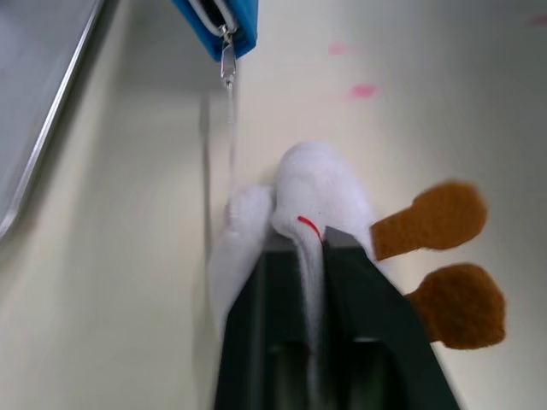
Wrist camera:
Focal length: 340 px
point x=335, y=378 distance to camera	65 millimetres
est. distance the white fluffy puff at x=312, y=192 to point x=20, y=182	154 millimetres
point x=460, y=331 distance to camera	70 millimetres
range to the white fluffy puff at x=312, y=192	104 millimetres
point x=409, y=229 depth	89 millimetres
